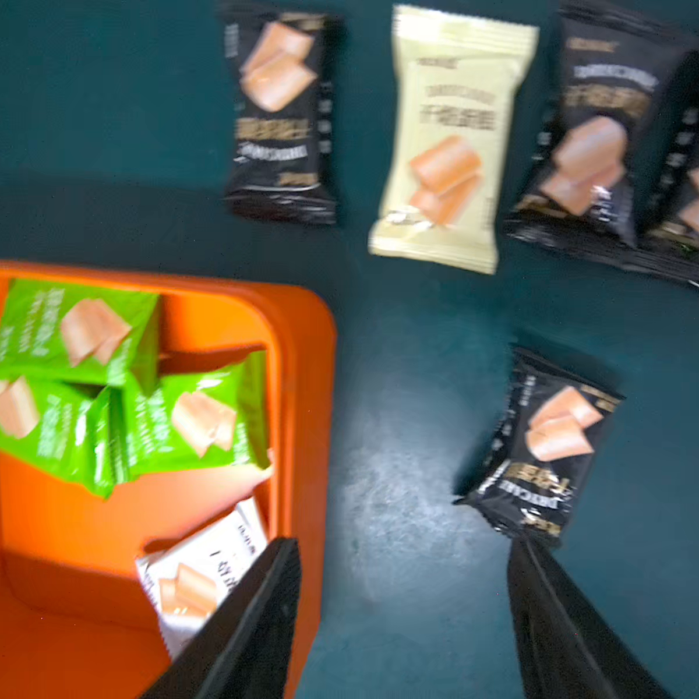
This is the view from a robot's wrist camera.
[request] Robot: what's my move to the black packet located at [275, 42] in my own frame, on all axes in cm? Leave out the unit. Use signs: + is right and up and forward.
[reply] (-4.9, 12.2, 14.4)
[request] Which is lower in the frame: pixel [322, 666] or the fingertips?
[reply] pixel [322, 666]
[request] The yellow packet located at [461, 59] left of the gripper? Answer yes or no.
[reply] no
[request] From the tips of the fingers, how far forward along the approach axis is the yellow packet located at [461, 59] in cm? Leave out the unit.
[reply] 13.0
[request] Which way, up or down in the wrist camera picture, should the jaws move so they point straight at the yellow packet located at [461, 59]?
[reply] up
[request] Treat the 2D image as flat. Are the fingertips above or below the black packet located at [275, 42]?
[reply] below
